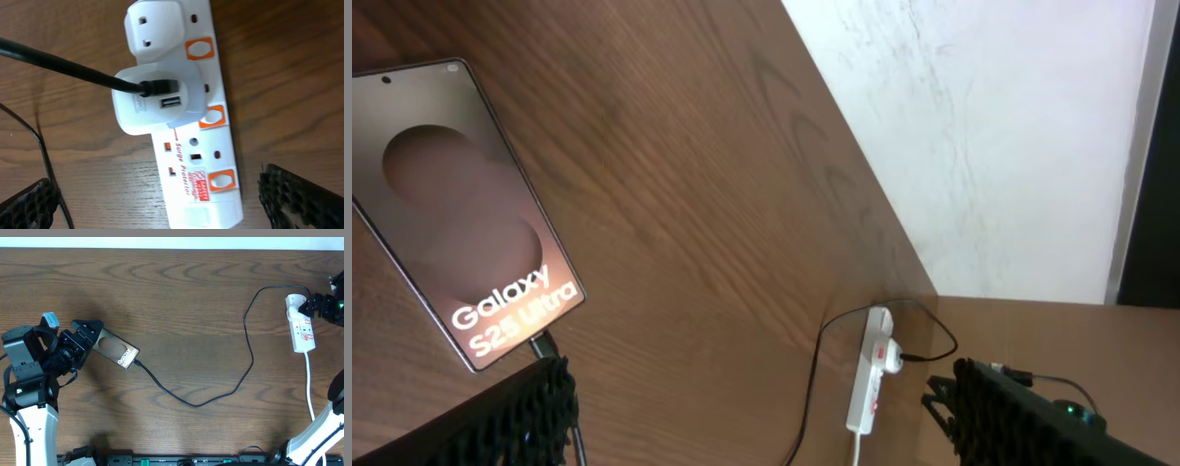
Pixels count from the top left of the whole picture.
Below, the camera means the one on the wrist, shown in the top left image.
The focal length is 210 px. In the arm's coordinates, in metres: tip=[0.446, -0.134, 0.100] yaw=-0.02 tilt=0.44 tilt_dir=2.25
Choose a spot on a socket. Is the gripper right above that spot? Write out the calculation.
Socket: at (194, 158)
Spot straight below the gripper: (179, 146)
Offset right in the picture ≈ 0.011 m
Offset up in the picture ≈ -0.011 m
Picture right, in the arm's axes = (cos(yaw), sin(yaw)) = (cos(-0.02), sin(-0.02)) = (1.000, -0.020)
Picture up, in the arm's axes = (-sin(yaw), cos(yaw)) = (0.020, 1.000)
Move = offset right × picture right + offset up × picture up = 0.011 × (1.000, -0.020) + (-0.011) × (0.020, 1.000) = (0.011, -0.011) m
New position = tip + move = (0.446, -0.134) + (0.011, -0.011) = (0.457, -0.145) m
Length of the move = √(0.011² + (-0.011)²) = 0.016 m
Lined up (within 0.02 m)? 0.016 < 0.02, so yes
